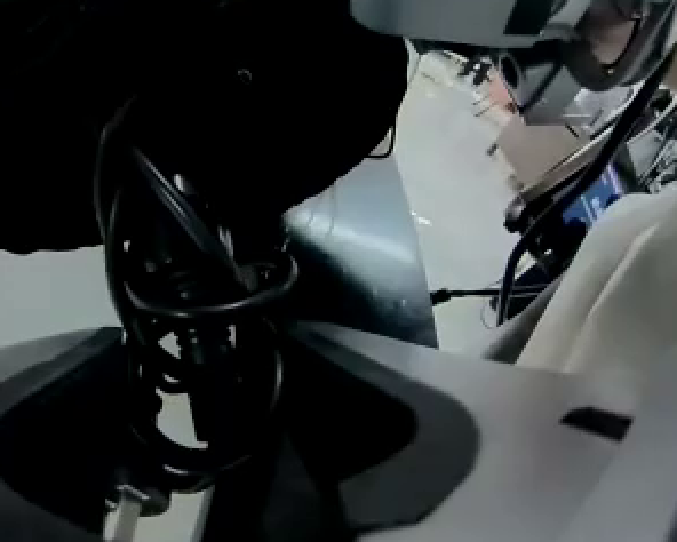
Input: distance from camera to the surface at (330, 200), in centimeters? Just the number.
Output: 20.9
Input: From the camera's point of view, how much farther is the surface at (467, 259) than the surface at (472, 17), in centimeters? Just the number.
Output: 188.8
Input: Please determine whether the surface at (490, 179) is closer to the camera than the surface at (328, 211).
Output: No
Input: camera to the surface at (124, 241) distance pls
[centimeters] Just the number.
Output: 9.6
Input: Guess how far the surface at (454, 321) is from the lens. [centimeters] Just the number.
Output: 164.2
Input: Measure the surface at (490, 179) to the surface at (124, 241), straight line. [centimeters] Just the number.
Output: 306.6
